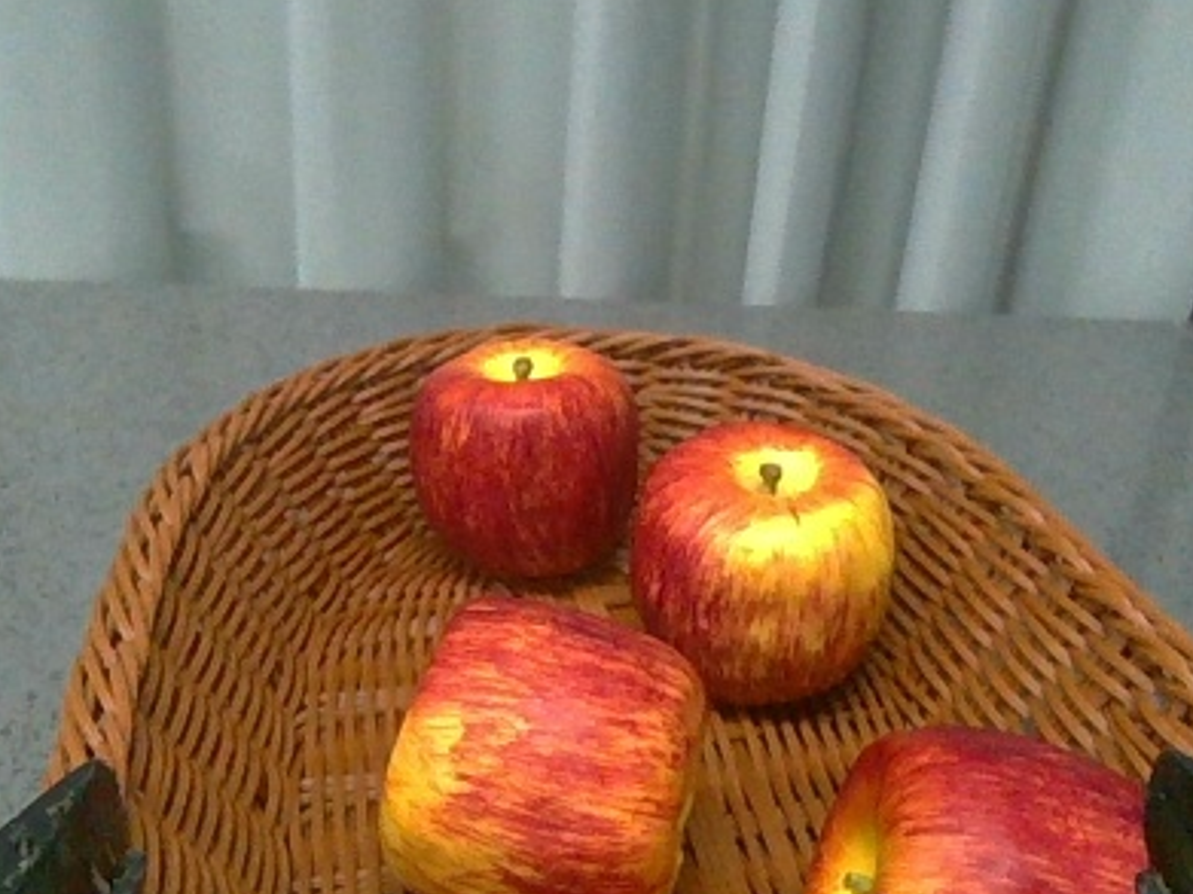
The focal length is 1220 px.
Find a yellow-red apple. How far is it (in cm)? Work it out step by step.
Location: (764, 538)
Edge pixels: (764, 422), (764, 703)
Size in pixels = 703 − 422 = 281 px
Actual size ≈ 7.5 cm
Depth = focal length × actual size / size in pixels = 1220 × 7.5 / 281 = 32.6 cm
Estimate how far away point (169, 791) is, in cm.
25.3
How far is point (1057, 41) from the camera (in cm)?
61.3
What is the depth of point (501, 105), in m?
0.648
